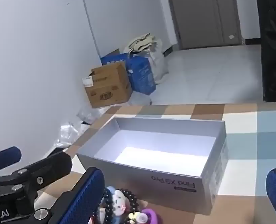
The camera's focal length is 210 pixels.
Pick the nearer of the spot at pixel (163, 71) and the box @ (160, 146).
the box @ (160, 146)

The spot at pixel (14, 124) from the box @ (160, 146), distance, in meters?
about 0.961 m

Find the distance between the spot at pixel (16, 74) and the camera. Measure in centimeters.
about 96.6 cm

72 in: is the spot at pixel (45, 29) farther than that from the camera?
no

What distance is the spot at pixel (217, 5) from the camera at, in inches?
about 83.3 in

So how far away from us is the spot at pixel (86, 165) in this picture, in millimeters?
about 281 mm

